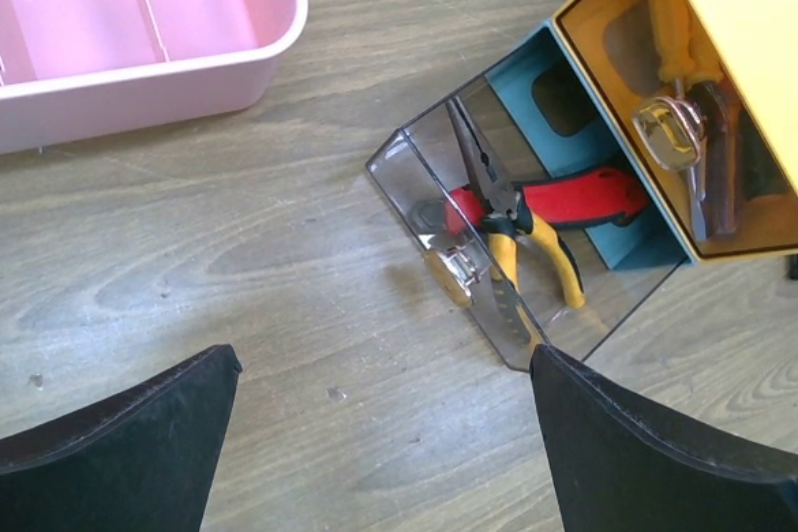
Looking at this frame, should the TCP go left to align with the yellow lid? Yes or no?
No
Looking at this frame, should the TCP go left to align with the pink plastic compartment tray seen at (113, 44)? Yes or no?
Yes
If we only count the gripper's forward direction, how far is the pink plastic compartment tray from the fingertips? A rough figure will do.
198 mm along the approach axis.
